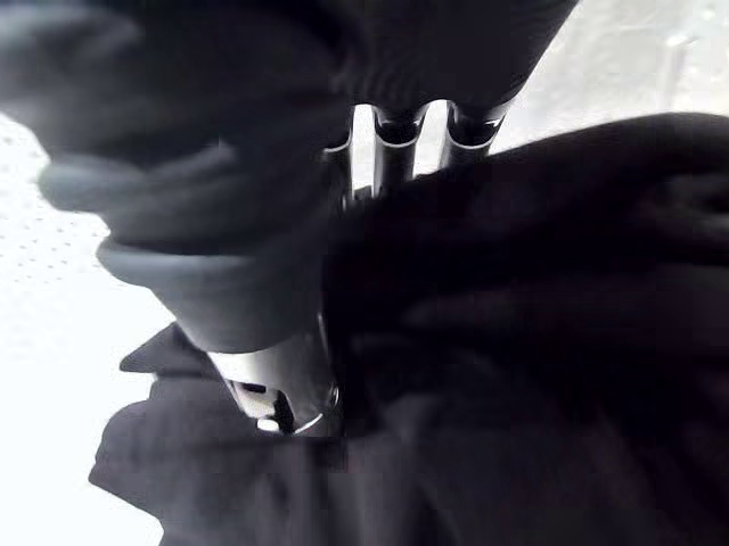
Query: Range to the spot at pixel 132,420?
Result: Roughly 12.6 cm from the viewpoint.
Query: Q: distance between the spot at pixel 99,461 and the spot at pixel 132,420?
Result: I'd say 1.6 cm.
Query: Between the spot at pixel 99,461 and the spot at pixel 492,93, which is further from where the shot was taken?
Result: I'd go with the spot at pixel 99,461.
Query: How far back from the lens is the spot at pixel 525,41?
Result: Its depth is about 6.3 cm.
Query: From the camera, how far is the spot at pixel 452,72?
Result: That's 6.7 cm.
